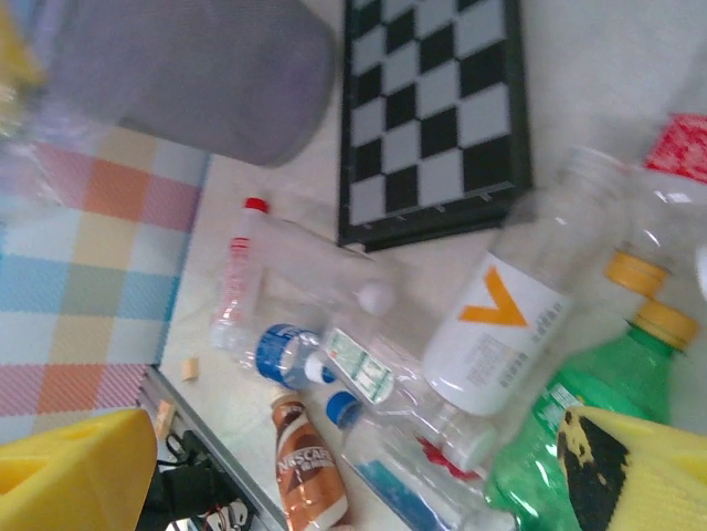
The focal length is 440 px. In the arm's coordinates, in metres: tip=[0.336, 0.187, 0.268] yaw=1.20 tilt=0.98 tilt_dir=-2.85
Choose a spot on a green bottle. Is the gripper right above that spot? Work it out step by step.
Green bottle: pixel (620, 376)
Where the gripper would land: (601, 397)
Gap right in the image ~ 0.009 m
Gap up in the image ~ 0.011 m
Image right, in the arm's axes = (cos(yaw), sin(yaw)) = (cos(1.20), sin(1.20)) = (0.362, 0.932)
Image up, in the arm's axes = (-sin(yaw), cos(yaw)) = (-0.932, 0.362)
Move = gap right * image right + gap up * image up = 0.009 * (0.362, 0.932) + 0.011 * (-0.932, 0.362) = (-0.007, 0.012) m
New position = tip + move = (0.336, 0.187) + (-0.007, 0.012) = (0.329, 0.199) m
Length of the move = sqrt((-0.007)**2 + 0.012**2) = 0.014 m
Lined up (within 0.02 m)? 0.014 < 0.02, so yes
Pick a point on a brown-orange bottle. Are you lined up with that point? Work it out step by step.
Brown-orange bottle: pixel (315, 503)
Where the gripper would land: (601, 397)
Gap right in the image ~ -0.245 m
Gap up in the image ~ -0.094 m
Image right, in the arm's axes = (cos(yaw), sin(yaw)) = (cos(1.20), sin(1.20)) = (0.362, 0.932)
Image up, in the arm's axes = (-sin(yaw), cos(yaw)) = (-0.932, 0.362)
Move = gap right * image right + gap up * image up = -0.245 * (0.362, 0.932) + (-0.094) * (-0.932, 0.362) = (-0.001, -0.262) m
New position = tip + move = (0.336, 0.187) + (-0.001, -0.262) = (0.335, -0.075) m
Length of the move = sqrt((-0.001)**2 + (-0.262)**2) = 0.262 m
Lined up (within 0.02 m)? 0.262 >= 0.02, so no
